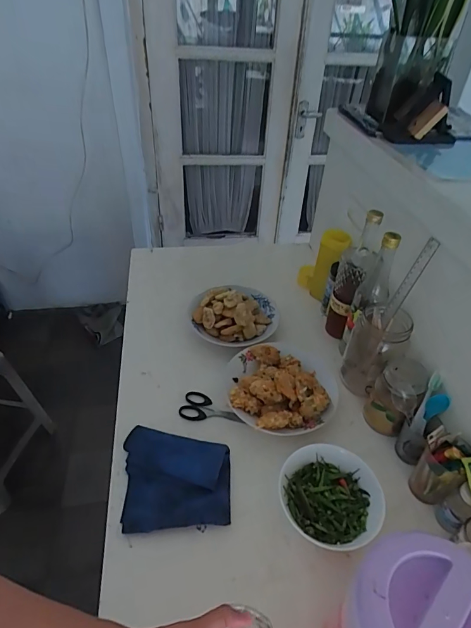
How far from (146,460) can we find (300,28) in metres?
1.566

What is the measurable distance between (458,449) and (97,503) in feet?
3.638

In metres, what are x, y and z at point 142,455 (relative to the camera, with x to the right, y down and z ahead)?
(-0.147, 0.223, 0.615)

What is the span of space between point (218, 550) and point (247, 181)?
1.640 m

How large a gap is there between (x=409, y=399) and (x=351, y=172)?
0.673 metres

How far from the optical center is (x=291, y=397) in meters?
0.654

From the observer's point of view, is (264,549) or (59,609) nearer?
(59,609)

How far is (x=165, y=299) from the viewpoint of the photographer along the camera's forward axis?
1.181m

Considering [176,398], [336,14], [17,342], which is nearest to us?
[176,398]

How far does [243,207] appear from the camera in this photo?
1956mm

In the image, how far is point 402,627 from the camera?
0.291 meters

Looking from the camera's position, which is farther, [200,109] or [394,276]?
[200,109]

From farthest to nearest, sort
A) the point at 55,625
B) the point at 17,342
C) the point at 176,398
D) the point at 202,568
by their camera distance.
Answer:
the point at 17,342 → the point at 176,398 → the point at 202,568 → the point at 55,625

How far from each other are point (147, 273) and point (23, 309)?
43.32 inches

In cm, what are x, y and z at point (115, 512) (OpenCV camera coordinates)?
(-17.0, 28.1, 55.3)

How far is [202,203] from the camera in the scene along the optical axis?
190.0 centimetres

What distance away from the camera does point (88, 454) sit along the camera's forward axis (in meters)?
1.480

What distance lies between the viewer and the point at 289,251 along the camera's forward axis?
1169 mm

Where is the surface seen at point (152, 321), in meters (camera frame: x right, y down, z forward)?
(-0.252, 0.022, 1.190)

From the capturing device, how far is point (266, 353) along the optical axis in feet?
2.432

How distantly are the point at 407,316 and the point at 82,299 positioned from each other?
1661mm

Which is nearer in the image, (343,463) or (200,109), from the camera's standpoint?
(343,463)

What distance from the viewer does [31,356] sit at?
1783 mm
